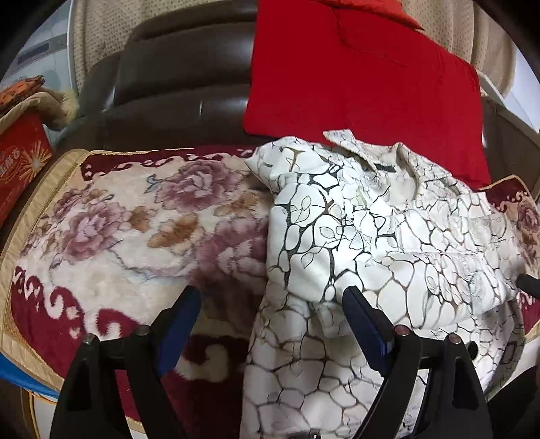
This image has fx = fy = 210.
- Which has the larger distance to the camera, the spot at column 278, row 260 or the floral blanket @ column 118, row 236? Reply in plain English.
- The more distant is the floral blanket @ column 118, row 236.
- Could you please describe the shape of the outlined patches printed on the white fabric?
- They are irregular, rounded, pebble-like shapes.
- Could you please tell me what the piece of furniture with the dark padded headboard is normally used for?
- Sleeping or resting
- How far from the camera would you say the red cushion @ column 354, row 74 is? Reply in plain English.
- I'd estimate 37.8 cm.
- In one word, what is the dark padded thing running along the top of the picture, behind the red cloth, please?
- Headboard
